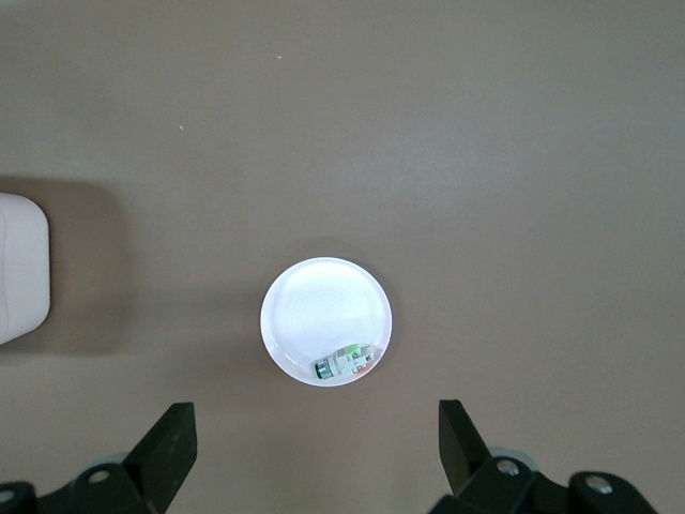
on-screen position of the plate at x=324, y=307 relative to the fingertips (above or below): Above.
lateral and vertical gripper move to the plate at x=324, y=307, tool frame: Left: 14 millimetres; down: 60 millimetres.
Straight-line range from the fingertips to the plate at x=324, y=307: 428 millimetres.
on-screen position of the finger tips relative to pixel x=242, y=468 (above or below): Above.
